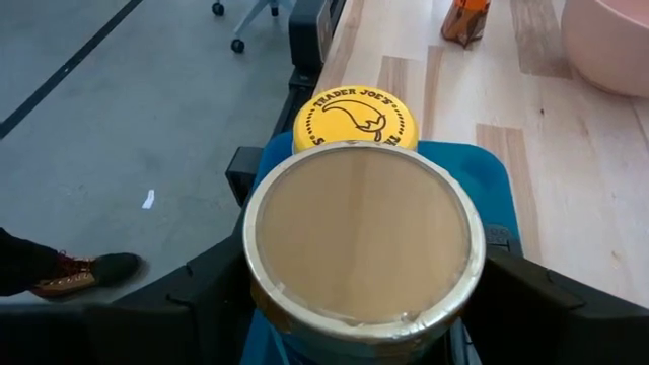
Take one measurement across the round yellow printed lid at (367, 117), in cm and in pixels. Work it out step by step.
Actual span ~ 4.5 cm
Opposite edges: (296, 119), (411, 117)
Span in pixels = sqrt((411 - 296)**2 + (119 - 117)**2) = 115 px
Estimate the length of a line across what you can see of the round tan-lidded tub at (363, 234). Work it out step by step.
Actual span ~ 5.5 cm
Opposite edges: (245, 252), (484, 252)
Span in pixels = 484 - 245 = 239 px
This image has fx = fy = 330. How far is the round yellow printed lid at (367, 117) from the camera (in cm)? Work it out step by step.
Depth = focal length * actual span / span in pixels = 330 * 4.5 / 115 = 12.9 cm
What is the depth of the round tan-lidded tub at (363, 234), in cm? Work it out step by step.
Depth = focal length * actual span / span in pixels = 330 * 5.5 / 239 = 7.6 cm
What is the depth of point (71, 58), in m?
1.69
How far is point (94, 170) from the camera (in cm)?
129.8
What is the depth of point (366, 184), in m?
0.09
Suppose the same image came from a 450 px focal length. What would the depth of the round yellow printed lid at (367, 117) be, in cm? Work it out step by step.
Depth = focal length * actual span / span in pixels = 450 * 4.5 / 115 = 17.6 cm
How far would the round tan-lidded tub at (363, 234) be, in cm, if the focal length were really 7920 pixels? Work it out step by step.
Depth = focal length * actual span / span in pixels = 7920 * 5.5 / 239 = 182.3 cm
